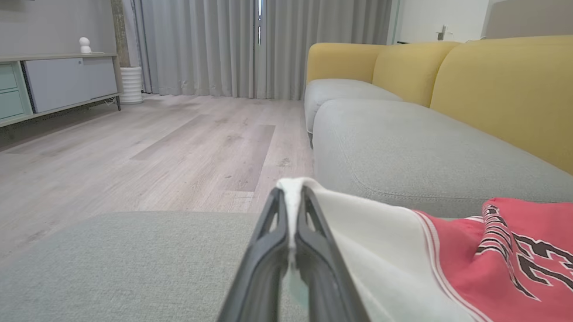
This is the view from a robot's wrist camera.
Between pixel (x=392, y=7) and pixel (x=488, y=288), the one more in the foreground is pixel (x=488, y=288).
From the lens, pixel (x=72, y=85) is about 202.8 cm away.
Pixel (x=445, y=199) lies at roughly 53.1 cm from the camera.
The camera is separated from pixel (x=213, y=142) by 186.7 cm.
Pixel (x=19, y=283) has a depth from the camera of 25.8 cm.
